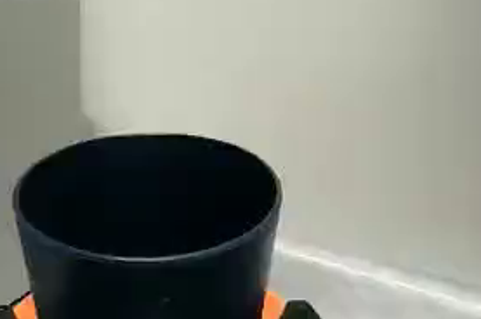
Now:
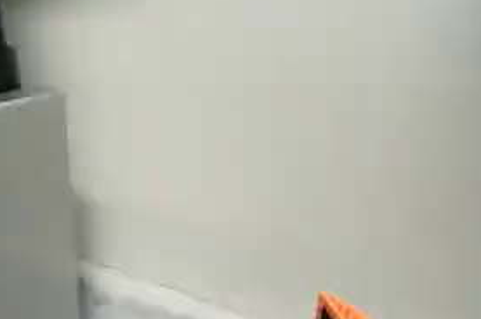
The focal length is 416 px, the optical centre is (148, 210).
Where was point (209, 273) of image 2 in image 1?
hidden
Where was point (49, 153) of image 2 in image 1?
[64, 49]
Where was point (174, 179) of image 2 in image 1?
[177, 91]
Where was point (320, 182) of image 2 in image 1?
[311, 83]
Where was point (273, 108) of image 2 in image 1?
[271, 13]
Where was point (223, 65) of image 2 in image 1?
out of view
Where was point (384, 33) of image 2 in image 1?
out of view
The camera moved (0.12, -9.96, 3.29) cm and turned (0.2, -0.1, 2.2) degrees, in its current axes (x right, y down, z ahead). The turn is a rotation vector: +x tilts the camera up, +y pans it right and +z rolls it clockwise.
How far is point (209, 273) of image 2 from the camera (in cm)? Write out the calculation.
Same point in image 1: hidden, so can't triangulate
Depth ≈ 44.8 cm
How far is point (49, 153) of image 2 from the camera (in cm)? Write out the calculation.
Same point in image 1: (64, 49)
Lens distortion: small
Corrected for the turn = (64, 49) rotated by (-0.2, 0.1, -2.2) degrees = (59, 54)
Parallax in y = 54 - 153 = -99 px
Pixels from centre = 54 - 210 = -156 px
Depth = (focal length * move down - pixels from centre * move ahead) / parallax = (416 * (-9.96) - (-156) * 3.29) / (-99) = (-4143.36 - (-513.24)) / (-99) = -3630.12 / (-99) = 36.7 cm
